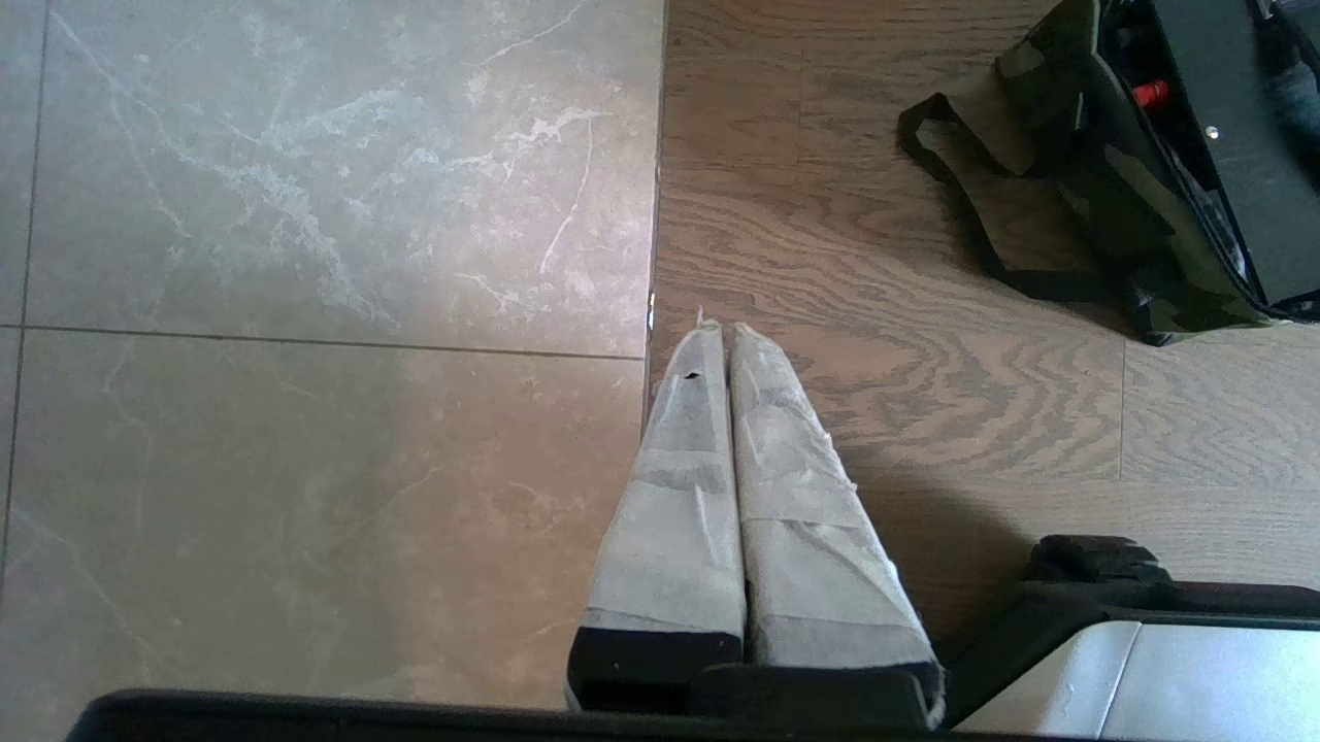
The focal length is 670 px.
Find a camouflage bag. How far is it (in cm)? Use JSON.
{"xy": [1152, 228], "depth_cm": 48.8}
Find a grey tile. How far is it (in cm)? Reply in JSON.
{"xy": [345, 171], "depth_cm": 62.5}
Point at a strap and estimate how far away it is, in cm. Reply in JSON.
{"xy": [1047, 284], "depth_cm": 56.9}
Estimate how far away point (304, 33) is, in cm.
63.1
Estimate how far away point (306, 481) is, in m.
0.616
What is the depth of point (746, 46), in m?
0.621
